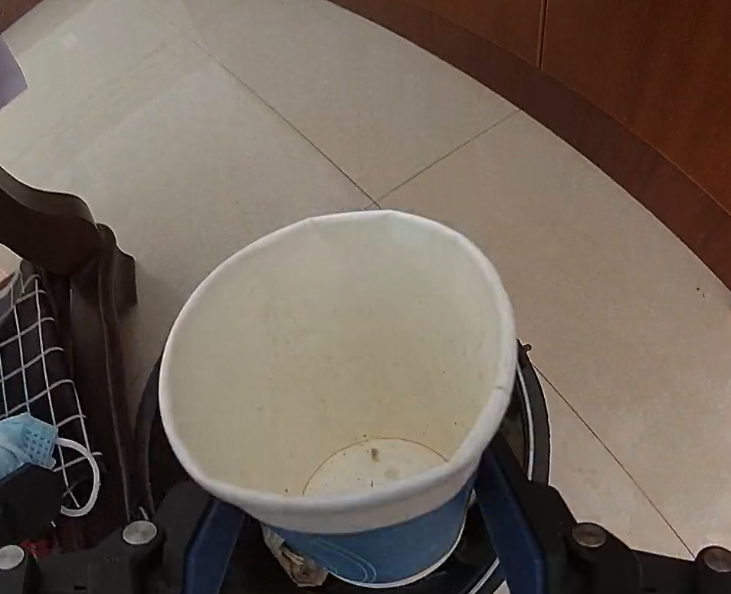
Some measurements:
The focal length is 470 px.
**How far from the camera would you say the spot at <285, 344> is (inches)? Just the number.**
4.5

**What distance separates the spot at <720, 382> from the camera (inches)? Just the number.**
17.0

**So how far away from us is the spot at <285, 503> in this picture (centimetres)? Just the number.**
6.5

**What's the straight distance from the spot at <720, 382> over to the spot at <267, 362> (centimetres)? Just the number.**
54.9

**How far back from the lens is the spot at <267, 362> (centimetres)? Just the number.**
11.3

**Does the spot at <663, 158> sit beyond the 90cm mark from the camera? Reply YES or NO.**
NO

